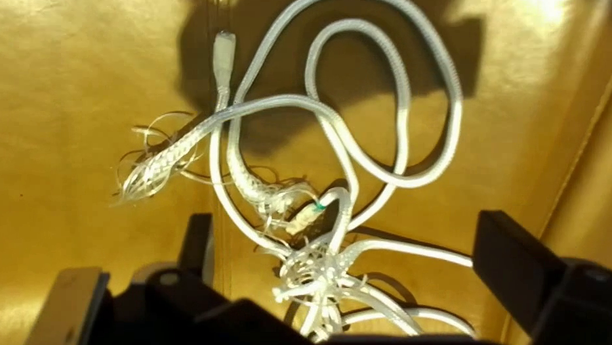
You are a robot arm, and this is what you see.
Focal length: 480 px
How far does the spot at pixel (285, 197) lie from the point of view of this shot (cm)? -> 30.9 cm.
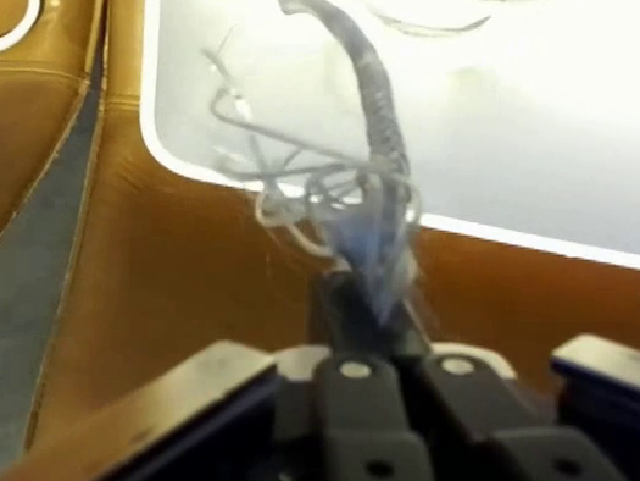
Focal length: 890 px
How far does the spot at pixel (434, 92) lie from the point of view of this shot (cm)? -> 50.3 cm.
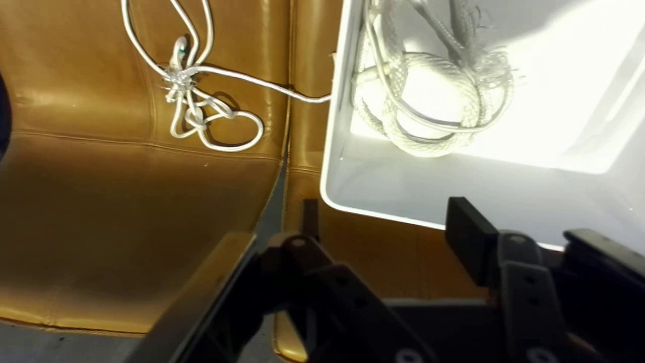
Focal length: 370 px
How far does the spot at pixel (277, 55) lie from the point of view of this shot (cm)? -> 47.3 cm.
